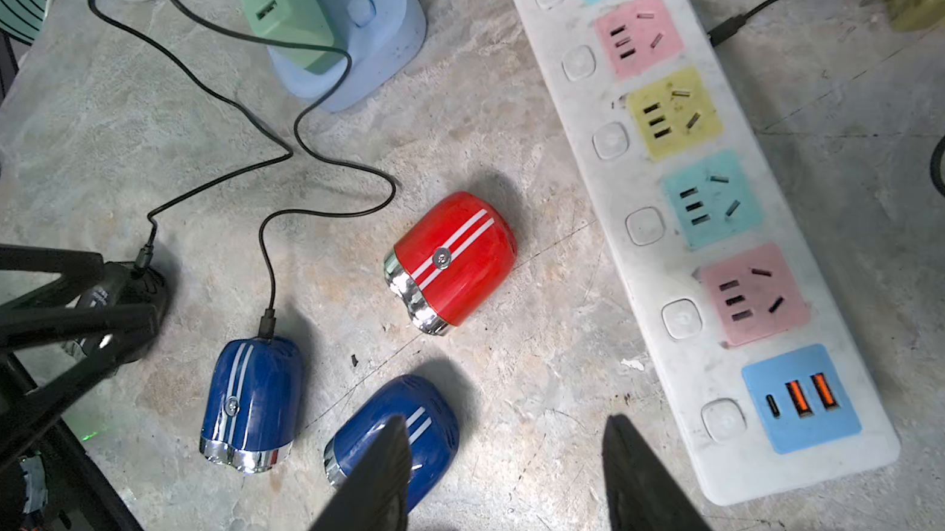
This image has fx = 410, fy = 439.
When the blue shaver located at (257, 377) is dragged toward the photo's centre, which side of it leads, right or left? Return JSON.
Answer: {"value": "right"}
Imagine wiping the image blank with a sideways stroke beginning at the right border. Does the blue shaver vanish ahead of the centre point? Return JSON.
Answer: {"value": "no"}
